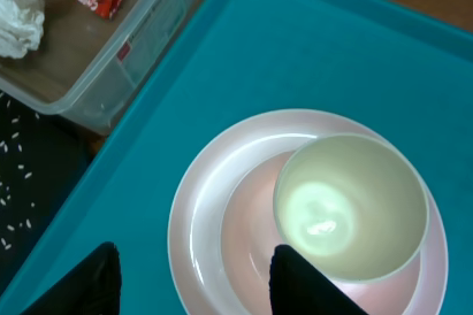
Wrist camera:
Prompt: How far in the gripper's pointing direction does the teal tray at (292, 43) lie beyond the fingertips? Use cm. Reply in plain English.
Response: Depth-wise, along the approach, the teal tray at (292, 43) lies in front of the fingers by 25.9 cm.

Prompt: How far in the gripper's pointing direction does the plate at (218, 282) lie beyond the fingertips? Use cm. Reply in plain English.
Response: Depth-wise, along the approach, the plate at (218, 282) lies in front of the fingers by 12.8 cm.

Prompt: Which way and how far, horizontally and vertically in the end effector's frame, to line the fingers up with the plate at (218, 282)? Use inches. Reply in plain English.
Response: The in-plane displacement from the gripper axis to the plate at (218, 282) amounts to 0.7 in right and 5.7 in down.

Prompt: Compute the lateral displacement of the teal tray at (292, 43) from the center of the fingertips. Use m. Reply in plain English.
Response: To be in line with the teal tray at (292, 43), the fingertips should slide 0.086 m right.

